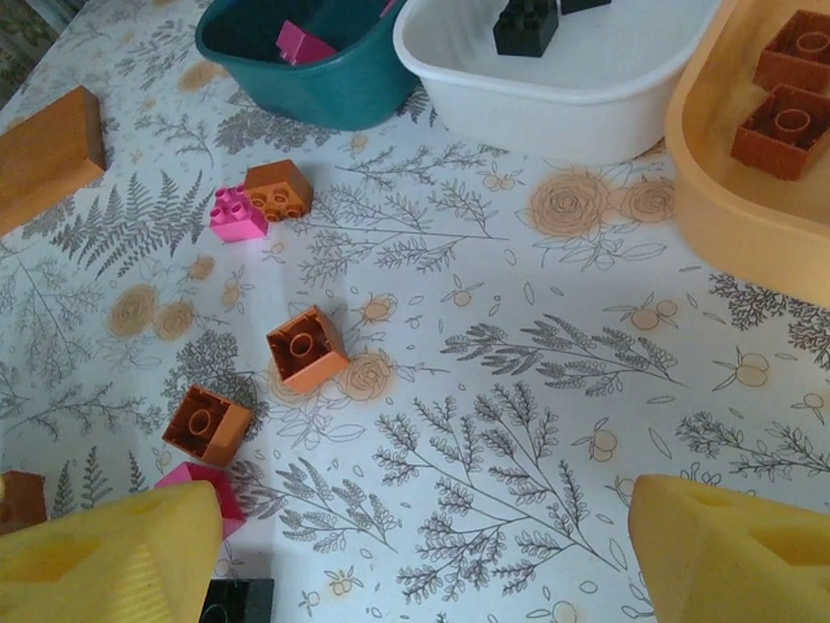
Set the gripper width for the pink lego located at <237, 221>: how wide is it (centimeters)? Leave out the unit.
3.1
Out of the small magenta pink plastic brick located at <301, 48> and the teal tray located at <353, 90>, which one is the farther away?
small magenta pink plastic brick
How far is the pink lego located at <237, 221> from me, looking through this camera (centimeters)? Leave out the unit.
32.1
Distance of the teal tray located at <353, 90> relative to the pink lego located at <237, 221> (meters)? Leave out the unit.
0.109
